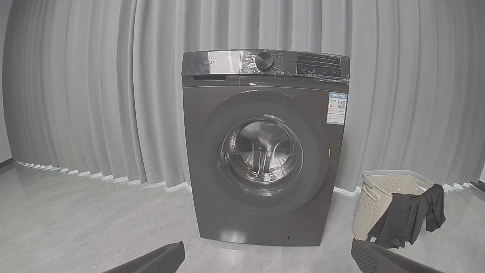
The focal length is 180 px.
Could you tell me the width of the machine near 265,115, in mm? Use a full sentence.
The width across the machine near 265,115 works out to 586 millimetres.

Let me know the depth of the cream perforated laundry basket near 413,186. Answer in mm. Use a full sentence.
From where the picture was taken, the cream perforated laundry basket near 413,186 is about 815 millimetres away.

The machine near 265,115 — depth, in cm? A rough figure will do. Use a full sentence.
The distance between the lens and the machine near 265,115 is 58 centimetres.

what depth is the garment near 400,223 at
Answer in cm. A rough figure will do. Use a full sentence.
From the lens, the garment near 400,223 is about 59 centimetres away.

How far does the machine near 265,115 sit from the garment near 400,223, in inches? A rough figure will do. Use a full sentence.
From the garment near 400,223 to the machine near 265,115 it is 27 inches.

